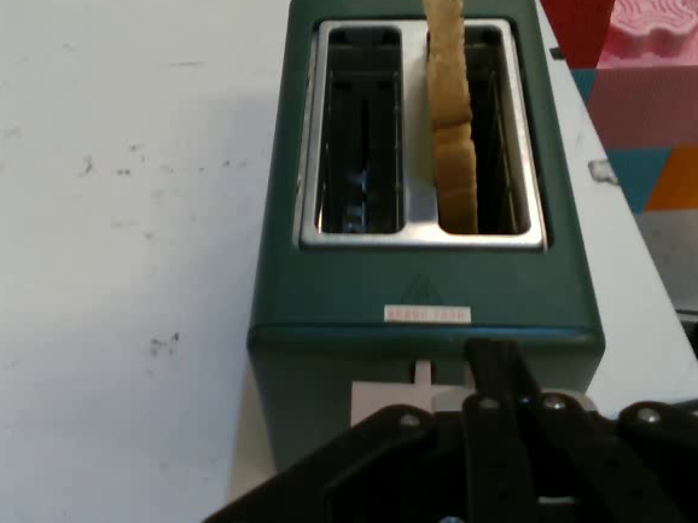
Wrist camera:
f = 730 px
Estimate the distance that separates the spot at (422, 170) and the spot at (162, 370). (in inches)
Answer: 8.9
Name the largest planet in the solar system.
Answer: Jupiter
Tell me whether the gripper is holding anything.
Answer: The dark gripper is in front of the toaster near its pale lever, but I can't see it clearly holding anything.
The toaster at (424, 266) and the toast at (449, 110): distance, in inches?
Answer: 2.4
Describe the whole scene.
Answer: A dark green two-slot toaster with a metal top frame sits on a scuffed white surface, with a slice of bread sticking out of the right slot. Part of a black gripper reaches in from the bottom, and colourful patches and a pink object show at the top right.
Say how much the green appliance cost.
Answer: I can't tell from the photo how much it cost.
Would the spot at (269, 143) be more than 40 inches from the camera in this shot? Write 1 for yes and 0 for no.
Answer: 0
